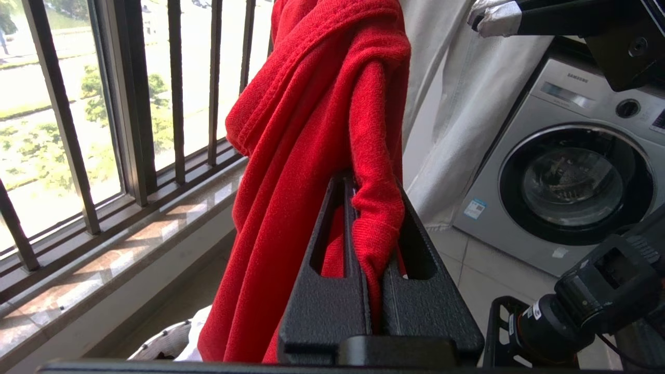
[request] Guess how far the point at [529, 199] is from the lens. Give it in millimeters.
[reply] 1463mm or so.
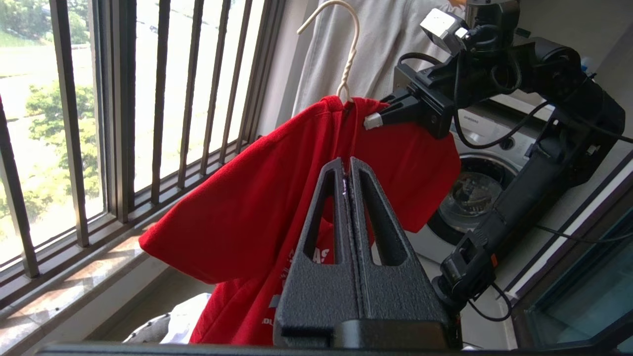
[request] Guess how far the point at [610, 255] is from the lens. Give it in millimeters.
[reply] 1414mm or so.
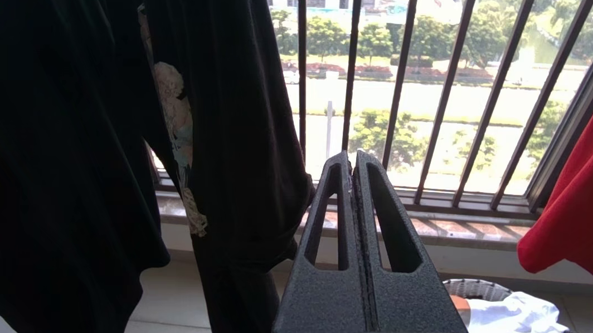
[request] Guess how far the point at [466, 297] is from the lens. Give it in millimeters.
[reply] 918mm or so.
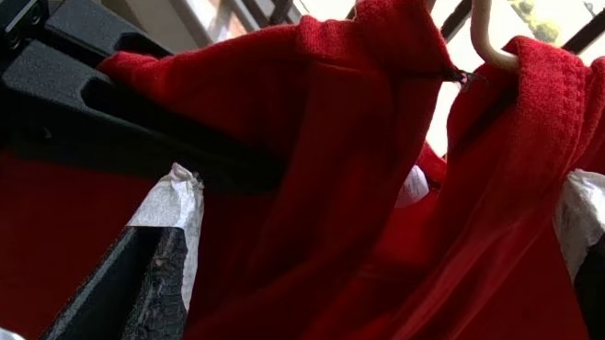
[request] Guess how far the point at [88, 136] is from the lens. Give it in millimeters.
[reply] 174mm or so.
